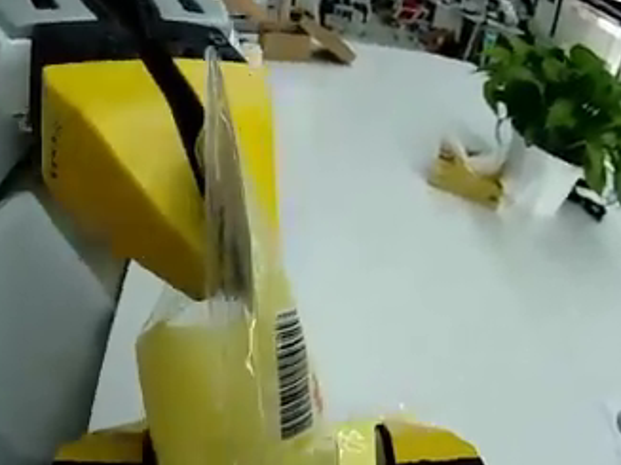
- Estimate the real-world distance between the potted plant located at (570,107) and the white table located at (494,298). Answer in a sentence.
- The distance separating the potted plant located at (570,107) and the white table located at (494,298) is roughly 0.316 meters.
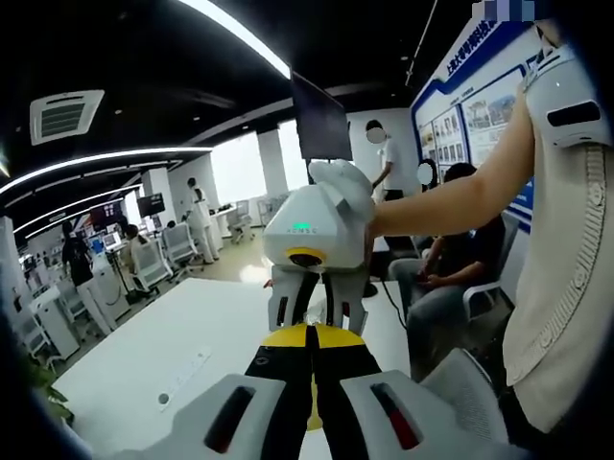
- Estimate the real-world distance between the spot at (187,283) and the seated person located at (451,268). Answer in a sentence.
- The distance separating the spot at (187,283) and the seated person located at (451,268) is roughly 1.534 meters.
